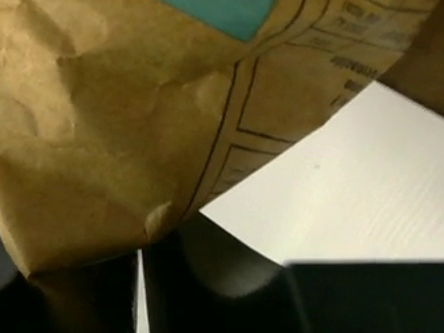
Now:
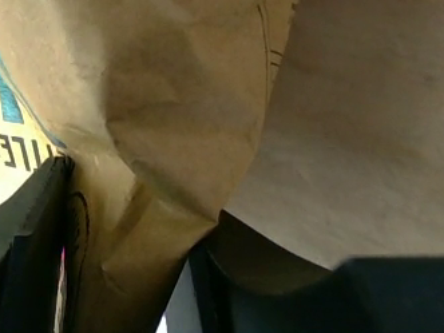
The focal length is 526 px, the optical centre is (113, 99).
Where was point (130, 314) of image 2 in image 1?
moved
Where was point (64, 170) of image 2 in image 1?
moved
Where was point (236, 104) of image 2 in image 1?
moved
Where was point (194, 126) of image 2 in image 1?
moved
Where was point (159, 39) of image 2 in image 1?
moved
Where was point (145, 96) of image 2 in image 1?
moved
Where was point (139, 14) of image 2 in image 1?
moved
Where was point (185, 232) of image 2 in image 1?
on the gripper
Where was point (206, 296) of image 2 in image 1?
on the gripper
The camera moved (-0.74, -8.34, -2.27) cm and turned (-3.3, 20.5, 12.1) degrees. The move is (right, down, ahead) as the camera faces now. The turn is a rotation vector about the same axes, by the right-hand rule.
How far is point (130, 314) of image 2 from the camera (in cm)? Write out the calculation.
Match in image 1: it moved, so can't triangulate
Depth: about 9.9 cm
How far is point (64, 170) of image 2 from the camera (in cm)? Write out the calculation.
Match in image 1: it moved, so can't triangulate
Depth: about 12.7 cm
